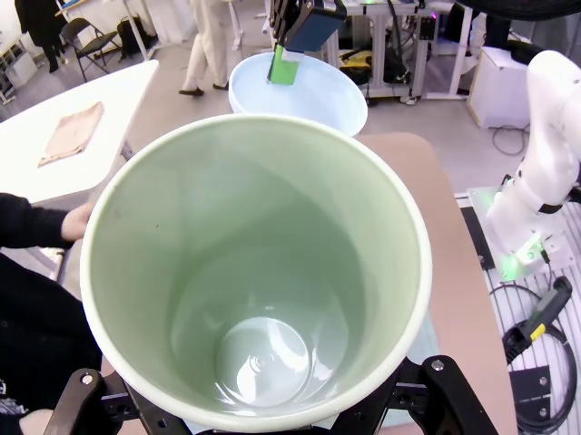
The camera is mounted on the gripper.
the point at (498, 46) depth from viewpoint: 1.6 metres
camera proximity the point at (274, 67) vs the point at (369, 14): The point at (274, 67)
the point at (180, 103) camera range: 2.3 metres
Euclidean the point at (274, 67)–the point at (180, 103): 2.3 metres
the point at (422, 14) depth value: 1.5 metres
